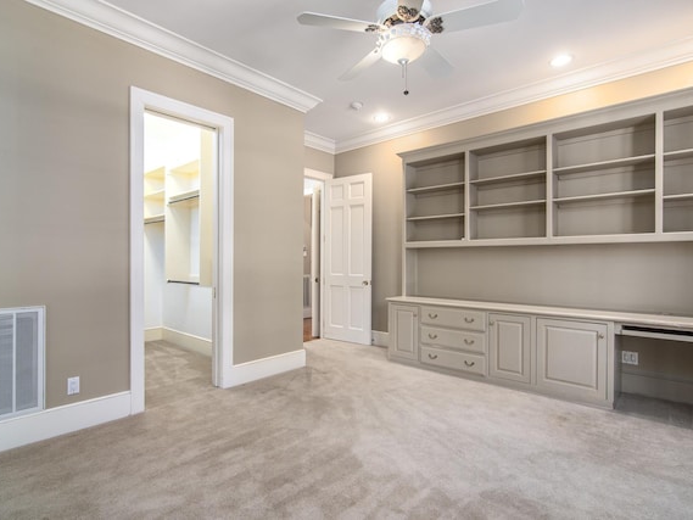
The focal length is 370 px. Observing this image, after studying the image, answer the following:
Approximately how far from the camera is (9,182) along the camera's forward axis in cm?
224

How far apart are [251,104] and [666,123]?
3.64m

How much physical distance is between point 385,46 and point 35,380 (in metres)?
3.04

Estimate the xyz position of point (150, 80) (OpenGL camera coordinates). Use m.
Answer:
(-1.55, 1.41, -2.89)

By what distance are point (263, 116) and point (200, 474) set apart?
3.15 metres

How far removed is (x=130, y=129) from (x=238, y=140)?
3.20ft

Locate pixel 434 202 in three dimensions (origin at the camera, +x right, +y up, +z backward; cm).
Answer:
(108, 71, -467)

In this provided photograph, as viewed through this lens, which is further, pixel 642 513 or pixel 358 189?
pixel 358 189

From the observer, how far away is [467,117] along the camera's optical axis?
4417 mm

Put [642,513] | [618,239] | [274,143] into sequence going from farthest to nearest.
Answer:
[274,143] > [618,239] > [642,513]

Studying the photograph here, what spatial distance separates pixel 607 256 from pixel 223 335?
11.7ft

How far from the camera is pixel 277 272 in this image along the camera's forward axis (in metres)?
3.89

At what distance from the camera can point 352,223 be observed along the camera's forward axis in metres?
5.27

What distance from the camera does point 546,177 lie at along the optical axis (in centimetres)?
370

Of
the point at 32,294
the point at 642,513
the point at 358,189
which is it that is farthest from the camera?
the point at 358,189

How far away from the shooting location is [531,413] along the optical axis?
2947 millimetres

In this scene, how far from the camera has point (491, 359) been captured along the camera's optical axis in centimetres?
360

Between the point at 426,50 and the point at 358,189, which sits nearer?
the point at 426,50

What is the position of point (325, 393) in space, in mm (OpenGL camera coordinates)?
(-187, -1176, -3281)

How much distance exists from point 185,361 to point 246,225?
1889mm

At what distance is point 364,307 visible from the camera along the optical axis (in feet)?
16.9

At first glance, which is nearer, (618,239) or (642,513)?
(642,513)

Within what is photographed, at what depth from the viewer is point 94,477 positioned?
6.44 feet
